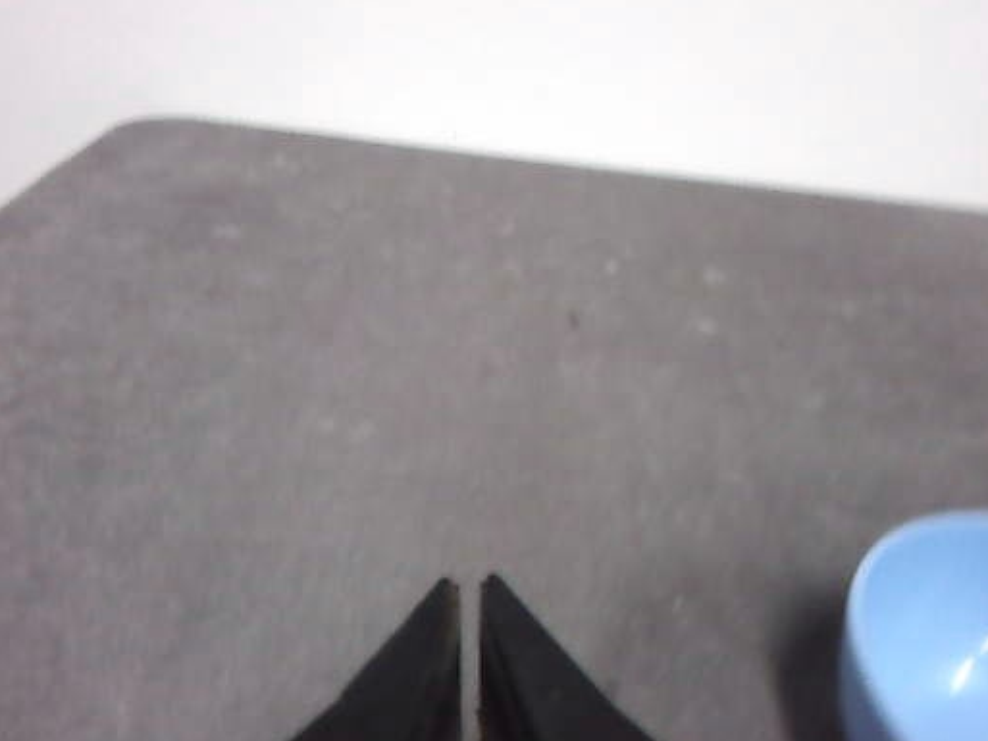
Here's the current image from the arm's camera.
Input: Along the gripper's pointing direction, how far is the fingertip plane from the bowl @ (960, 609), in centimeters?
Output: 13.5
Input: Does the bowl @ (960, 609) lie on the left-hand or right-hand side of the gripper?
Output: right
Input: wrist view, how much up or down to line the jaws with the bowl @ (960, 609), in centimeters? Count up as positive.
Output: -9.3
